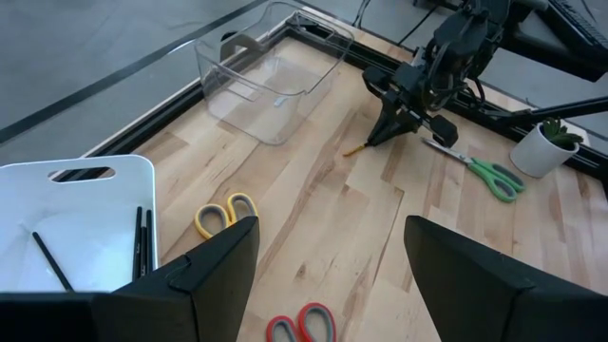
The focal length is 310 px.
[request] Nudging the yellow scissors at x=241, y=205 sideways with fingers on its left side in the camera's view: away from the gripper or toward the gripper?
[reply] toward the gripper
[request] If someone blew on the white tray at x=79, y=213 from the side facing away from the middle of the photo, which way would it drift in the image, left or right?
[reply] right
